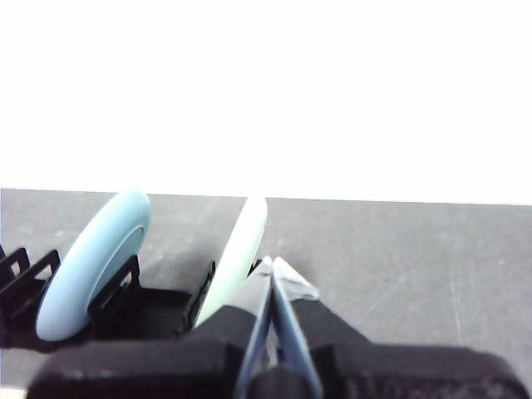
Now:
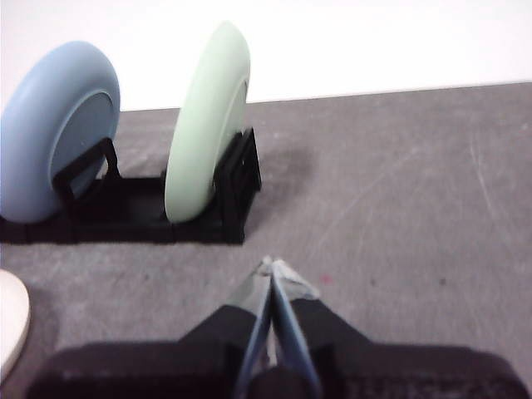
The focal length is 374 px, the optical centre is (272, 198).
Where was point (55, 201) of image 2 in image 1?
[86, 321]
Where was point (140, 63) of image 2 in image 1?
[162, 155]
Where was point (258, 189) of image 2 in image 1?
hidden
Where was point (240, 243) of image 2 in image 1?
hidden
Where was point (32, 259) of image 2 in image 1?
hidden
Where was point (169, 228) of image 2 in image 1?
hidden
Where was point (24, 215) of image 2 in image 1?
[59, 336]
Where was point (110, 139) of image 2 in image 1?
[136, 255]
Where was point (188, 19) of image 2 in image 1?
[209, 124]
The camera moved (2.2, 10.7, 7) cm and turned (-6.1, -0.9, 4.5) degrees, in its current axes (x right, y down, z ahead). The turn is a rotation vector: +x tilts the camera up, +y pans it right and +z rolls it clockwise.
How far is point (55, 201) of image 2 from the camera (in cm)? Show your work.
In image 1: (86, 321)
Lens distortion: small
With the camera's turn undone = (86, 321) rotated by (6.1, 0.9, -4.5) degrees = (107, 291)
Parallax in y = 291 - 201 = 90 px
Pixels from centre = 291 - 198 = 93 px
Depth = (focal length * move down - pixels from centre * move ahead) / parallax = (374 * 10.7 - 93 * 7) / 90 = (4001.8 - 651) / 90 = 3350.8 / 90 = 37.2 cm
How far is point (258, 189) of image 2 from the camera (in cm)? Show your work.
In image 1: hidden, so can't triangulate
Depth ~ 45.3 cm
